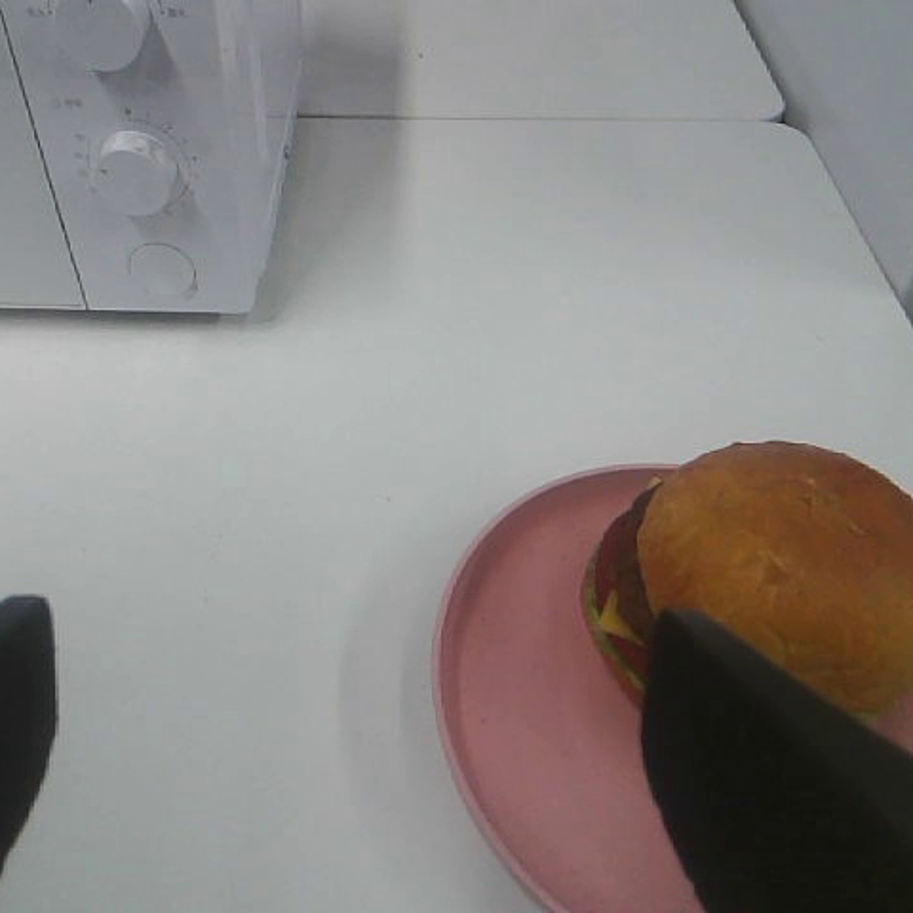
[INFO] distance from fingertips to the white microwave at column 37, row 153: 40.0 cm
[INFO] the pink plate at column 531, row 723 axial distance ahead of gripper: 18.9 cm
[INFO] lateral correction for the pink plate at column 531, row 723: right
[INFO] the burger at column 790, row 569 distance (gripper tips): 22.0 cm
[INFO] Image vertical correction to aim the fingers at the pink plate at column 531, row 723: down
